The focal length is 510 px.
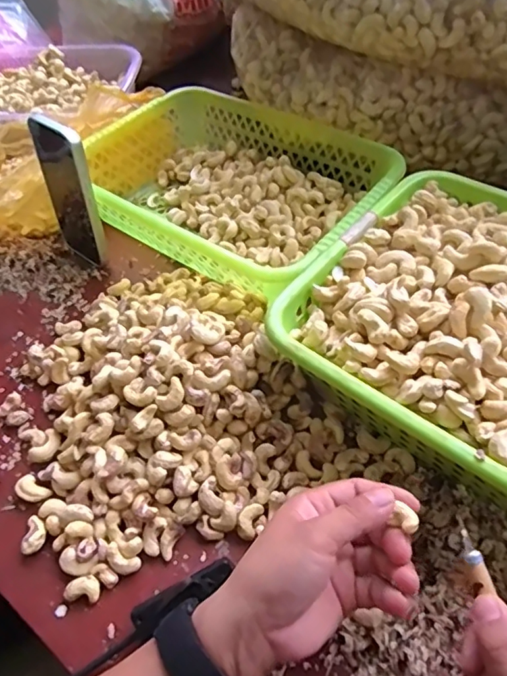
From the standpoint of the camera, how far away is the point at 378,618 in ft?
1.08

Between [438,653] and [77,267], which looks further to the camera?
[77,267]

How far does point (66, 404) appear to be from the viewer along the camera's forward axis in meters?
0.45

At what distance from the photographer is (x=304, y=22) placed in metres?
0.56

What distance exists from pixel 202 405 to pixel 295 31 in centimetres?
47.1

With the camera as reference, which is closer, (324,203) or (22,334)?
(22,334)

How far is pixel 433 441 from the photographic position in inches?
12.71

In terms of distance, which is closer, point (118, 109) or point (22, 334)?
point (22, 334)

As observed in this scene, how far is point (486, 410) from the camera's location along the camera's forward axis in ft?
1.07

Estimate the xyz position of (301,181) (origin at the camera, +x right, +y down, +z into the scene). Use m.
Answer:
(0.057, -0.183, 0.602)

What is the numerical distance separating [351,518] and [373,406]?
83 mm

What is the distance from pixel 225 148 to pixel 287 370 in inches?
13.90

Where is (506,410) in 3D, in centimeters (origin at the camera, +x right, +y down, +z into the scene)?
(15.8, 4.5, 32.1)

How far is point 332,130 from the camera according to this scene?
581 millimetres

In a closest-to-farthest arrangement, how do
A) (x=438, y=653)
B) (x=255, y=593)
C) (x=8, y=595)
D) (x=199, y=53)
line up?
(x=255, y=593) → (x=438, y=653) → (x=8, y=595) → (x=199, y=53)

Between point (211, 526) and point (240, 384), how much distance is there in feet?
0.36

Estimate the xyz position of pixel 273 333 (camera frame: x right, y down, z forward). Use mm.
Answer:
(15, -3, 382)

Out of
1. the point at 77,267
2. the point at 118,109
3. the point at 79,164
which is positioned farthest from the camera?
the point at 118,109

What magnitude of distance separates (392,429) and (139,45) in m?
0.75

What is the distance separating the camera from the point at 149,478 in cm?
38.4

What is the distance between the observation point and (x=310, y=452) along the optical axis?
0.41 meters

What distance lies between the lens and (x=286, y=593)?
0.27 metres

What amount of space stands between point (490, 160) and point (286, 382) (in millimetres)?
371
